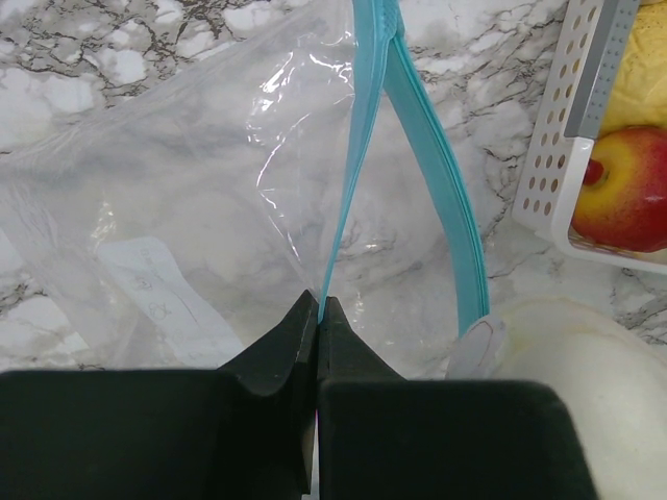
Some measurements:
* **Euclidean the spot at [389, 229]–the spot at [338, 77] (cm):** 11.3
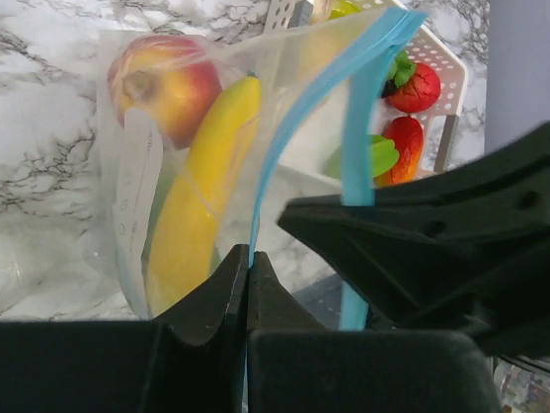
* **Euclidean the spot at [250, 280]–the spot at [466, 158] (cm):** 72.9
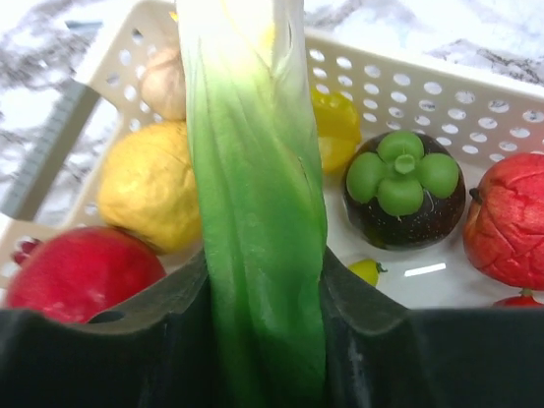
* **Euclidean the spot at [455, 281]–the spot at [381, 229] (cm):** 6.3
